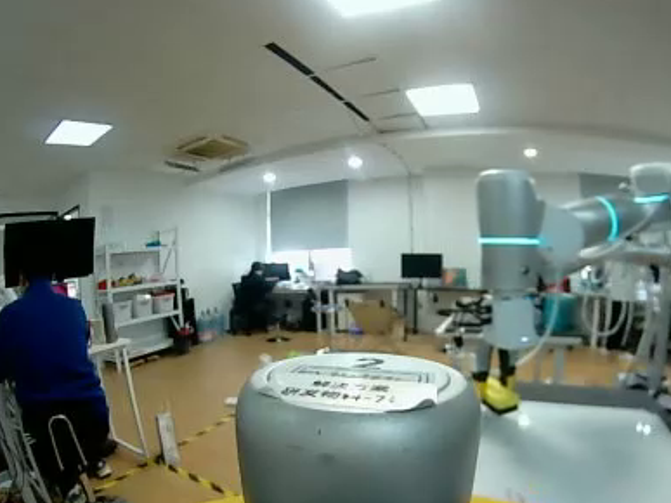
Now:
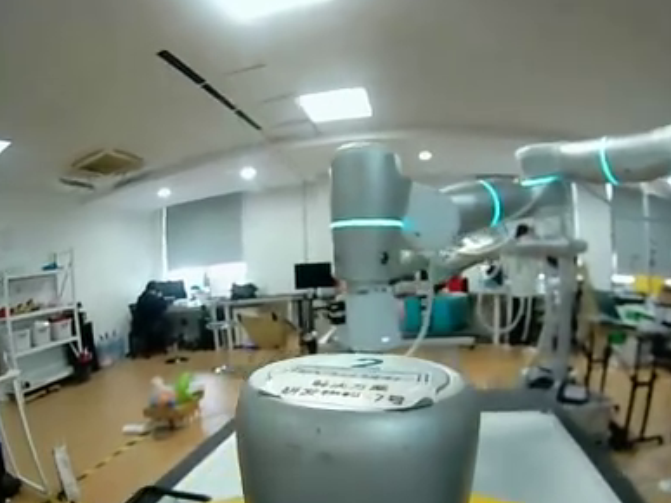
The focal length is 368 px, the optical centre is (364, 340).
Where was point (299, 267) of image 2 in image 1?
[405, 257]
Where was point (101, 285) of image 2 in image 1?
[204, 263]
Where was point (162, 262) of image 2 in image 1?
[265, 244]
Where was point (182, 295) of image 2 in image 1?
[286, 277]
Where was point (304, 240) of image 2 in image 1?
[410, 230]
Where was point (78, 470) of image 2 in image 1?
[180, 437]
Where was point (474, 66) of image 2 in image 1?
[576, 67]
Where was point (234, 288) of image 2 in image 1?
[339, 274]
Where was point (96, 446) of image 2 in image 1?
[196, 416]
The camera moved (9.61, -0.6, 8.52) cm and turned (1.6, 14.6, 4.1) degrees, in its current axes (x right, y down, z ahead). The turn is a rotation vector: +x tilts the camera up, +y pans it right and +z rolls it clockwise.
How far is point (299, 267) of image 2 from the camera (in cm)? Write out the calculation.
Same point in image 1: (405, 257)
Lens distortion: small
With the camera's turn undone = (405, 257) rotated by (-1.6, -14.6, -4.1) degrees = (305, 268)
Disparity in x = 305 − 299 = 6 px, too small to triangulate
Estimated depth ≈ 485.7 cm
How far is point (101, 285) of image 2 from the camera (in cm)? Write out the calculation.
Same point in image 1: (204, 263)
Lens distortion: too large to triangulate
Estimated depth ≈ 428.2 cm
